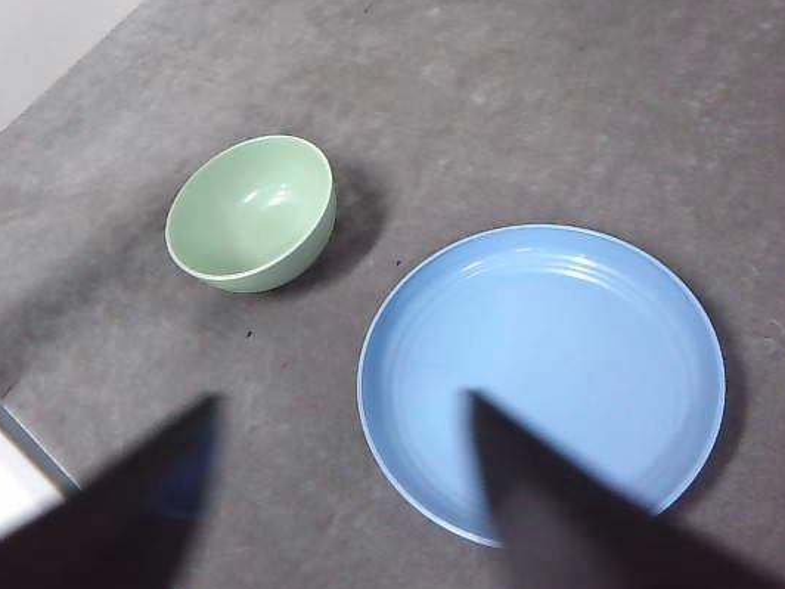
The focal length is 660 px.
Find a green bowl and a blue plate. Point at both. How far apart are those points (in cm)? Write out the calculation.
Green bowl: at (250, 220), depth ~ 55.8 cm
Blue plate: at (561, 321), depth ~ 41.0 cm
Gap across the image ~ 22.3 cm
Depth gap = 55.8 - 41.0 = 14.8 cm
Distance = sqrt(gap across the image**2 + depth gap**2) = sqrt(22.3**2 + 14.8**2) = 26.8 cm
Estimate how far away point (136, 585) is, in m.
0.083
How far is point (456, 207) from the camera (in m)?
0.492
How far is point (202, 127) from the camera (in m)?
0.657
